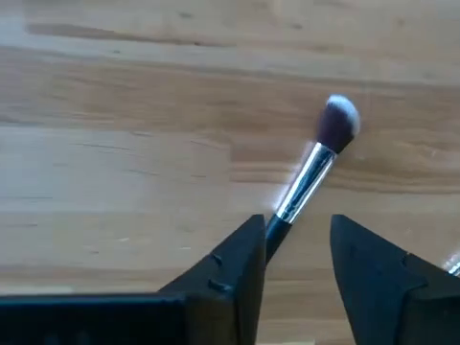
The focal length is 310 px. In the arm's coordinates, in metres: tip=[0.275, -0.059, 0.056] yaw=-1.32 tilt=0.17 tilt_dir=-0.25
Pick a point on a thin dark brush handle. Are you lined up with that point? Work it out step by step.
Thin dark brush handle: at (277, 231)
Where the gripper would land: (282, 179)
Error right in the picture ≈ -0.003 m
Error up in the picture ≈ -0.029 m
Picture right, in the arm's axes = (cos(yaw), sin(yaw)) = (cos(-1.32), sin(-1.32)) = (0.248, -0.969)
Picture up, in the arm's axes = (-sin(yaw), cos(yaw)) = (0.969, 0.248)
Move = error right · picture right + error up · picture up = -0.003 · (0.248, -0.969) + (-0.029) · (0.969, 0.248) = (-0.029, -0.004) m
Goal = tip + move = (0.275, -0.059) + (-0.029, -0.004) = (0.246, -0.063) m
Length of the move = √((-0.029)² + (-0.004)²) = 0.029 m
Lined up (within 0.02 m)? 0.029 ≥ 0.02, so no
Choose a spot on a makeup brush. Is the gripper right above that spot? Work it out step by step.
Makeup brush: at (340, 121)
Where the gripper would land: (282, 179)
Error right in the picture ≈ 0.031 m
Error up in the picture ≈ 0.032 m
Picture right, in the arm's axes = (cos(yaw), sin(yaw)) = (cos(-1.32), sin(-1.32)) = (0.248, -0.969)
Picture up, in the arm's axes = (-sin(yaw), cos(yaw)) = (0.969, 0.248)
Move = error right · picture right + error up · picture up = 0.031 · (0.248, -0.969) + 0.032 · (0.969, 0.248) = (0.039, -0.022) m
Goal = tip + move = (0.275, -0.059) + (0.039, -0.022) = (0.314, -0.081) m
Length of the move = √(0.039² + (-0.022)²) = 0.045 m
Lined up (within 0.02 m)? 0.045 ≥ 0.02, so no
